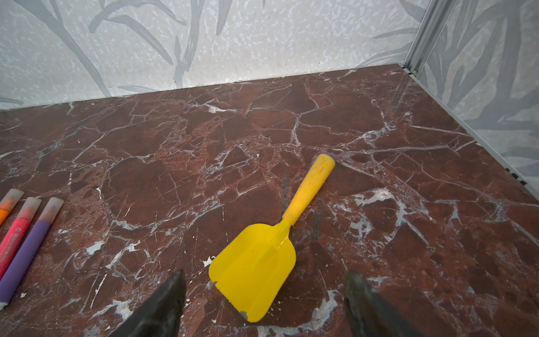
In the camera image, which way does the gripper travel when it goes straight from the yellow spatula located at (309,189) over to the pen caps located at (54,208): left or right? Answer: left
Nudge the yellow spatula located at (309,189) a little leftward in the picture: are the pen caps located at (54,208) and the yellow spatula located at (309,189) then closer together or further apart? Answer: closer together
